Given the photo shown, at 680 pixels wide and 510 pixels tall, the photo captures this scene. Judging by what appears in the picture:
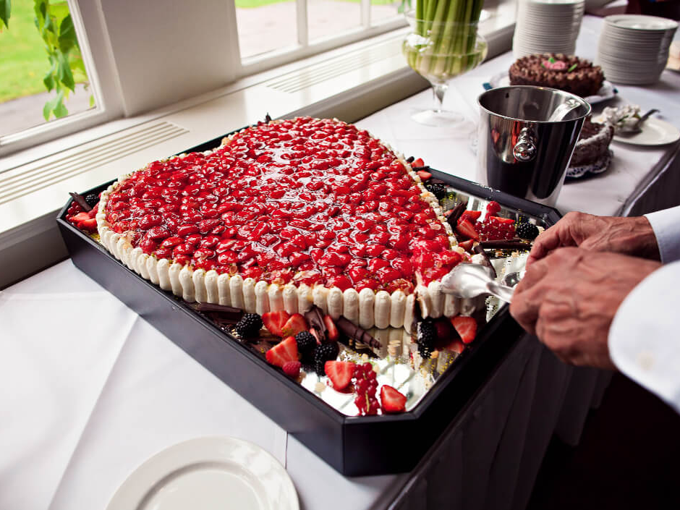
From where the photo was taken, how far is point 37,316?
3.71ft

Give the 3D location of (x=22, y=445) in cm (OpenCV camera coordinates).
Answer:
(-54, 33, 86)

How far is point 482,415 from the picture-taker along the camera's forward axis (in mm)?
953

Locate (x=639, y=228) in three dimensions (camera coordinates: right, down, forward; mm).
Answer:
(558, -50, 947)

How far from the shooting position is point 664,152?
174 cm

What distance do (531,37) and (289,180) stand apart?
1611 mm

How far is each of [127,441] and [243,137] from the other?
3.02 ft

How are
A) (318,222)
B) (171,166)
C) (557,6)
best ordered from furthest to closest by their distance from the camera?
(557,6) → (171,166) → (318,222)

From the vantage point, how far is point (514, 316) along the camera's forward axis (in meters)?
0.73

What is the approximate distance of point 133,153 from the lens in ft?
5.31

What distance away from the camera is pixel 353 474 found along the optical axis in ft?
2.60

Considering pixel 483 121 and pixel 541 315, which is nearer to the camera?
pixel 541 315

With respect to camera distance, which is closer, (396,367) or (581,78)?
(396,367)

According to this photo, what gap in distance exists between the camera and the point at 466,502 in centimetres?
103

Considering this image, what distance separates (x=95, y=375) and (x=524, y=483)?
1121 millimetres

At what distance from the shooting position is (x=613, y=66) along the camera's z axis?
2.24m

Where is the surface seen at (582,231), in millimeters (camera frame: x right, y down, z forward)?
(453, -43, 950)

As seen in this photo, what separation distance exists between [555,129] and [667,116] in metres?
1.11

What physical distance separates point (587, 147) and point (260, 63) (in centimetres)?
140

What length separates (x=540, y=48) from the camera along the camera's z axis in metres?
2.29

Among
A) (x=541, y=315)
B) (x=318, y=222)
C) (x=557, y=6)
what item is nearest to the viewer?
(x=541, y=315)

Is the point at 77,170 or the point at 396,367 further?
the point at 77,170

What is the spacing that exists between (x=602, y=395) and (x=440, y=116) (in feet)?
3.95
